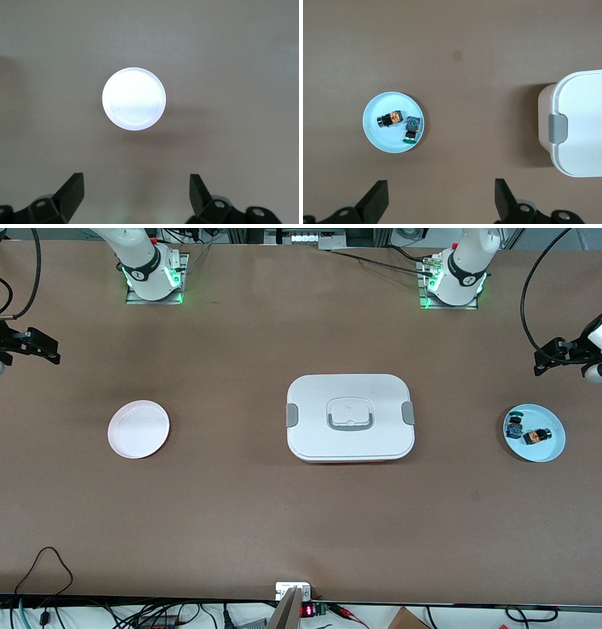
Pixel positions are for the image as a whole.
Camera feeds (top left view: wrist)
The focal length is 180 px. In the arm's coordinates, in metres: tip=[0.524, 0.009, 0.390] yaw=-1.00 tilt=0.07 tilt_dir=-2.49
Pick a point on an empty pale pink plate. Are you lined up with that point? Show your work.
Empty pale pink plate: at (134, 99)
Spot straight below the gripper: (144, 108)
Gap right in the image ~ -0.029 m
Gap up in the image ~ 0.028 m
Image right, in the arm's axes = (cos(yaw), sin(yaw)) = (cos(-1.00), sin(-1.00)) = (0.540, -0.841)
Image up, in the arm's axes = (-sin(yaw), cos(yaw)) = (0.841, 0.540)
Move = gap right * image right + gap up * image up = -0.029 * (0.540, -0.841) + 0.028 * (0.841, 0.540) = (0.008, 0.040) m
Target = tip + move = (0.524, 0.009) + (0.008, 0.040) = (0.532, 0.049) m
Distance to move = sqrt(0.008**2 + 0.040**2) = 0.041 m
Lined up (within 0.02 m)? 0.041 >= 0.02, so no
